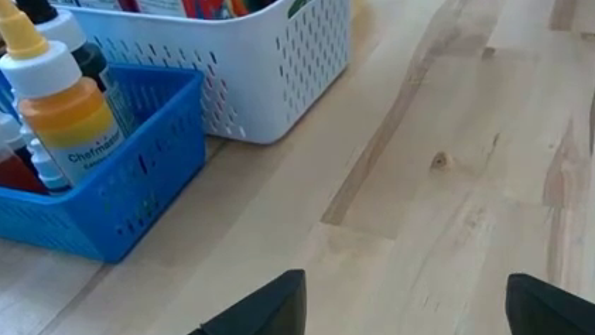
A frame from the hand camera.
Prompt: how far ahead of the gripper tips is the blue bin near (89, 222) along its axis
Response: About 95 mm.

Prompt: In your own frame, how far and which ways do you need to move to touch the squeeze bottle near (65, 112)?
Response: Left 145 mm, up 28 mm and forward 109 mm.

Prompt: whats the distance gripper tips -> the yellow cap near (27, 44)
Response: About 193 mm.

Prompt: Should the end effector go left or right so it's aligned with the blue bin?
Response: Left.

